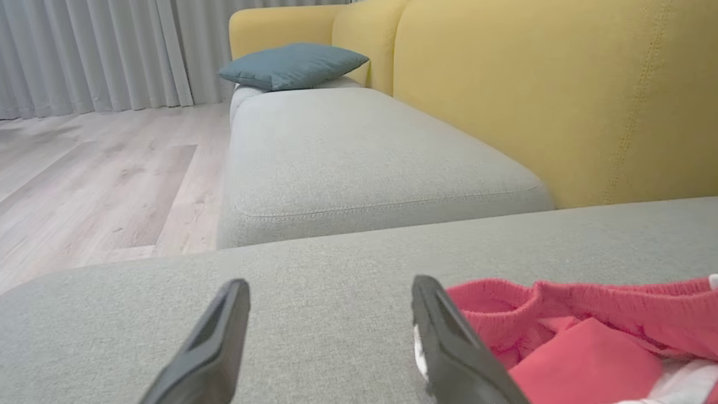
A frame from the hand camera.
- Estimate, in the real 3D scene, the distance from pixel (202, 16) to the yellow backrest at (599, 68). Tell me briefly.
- Close to 336.2 cm.
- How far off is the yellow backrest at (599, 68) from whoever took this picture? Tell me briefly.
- 67.7 cm or so.
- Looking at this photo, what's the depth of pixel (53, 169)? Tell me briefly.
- Maybe 194.8 cm.
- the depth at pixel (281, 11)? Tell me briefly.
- Depth: 274.4 cm.
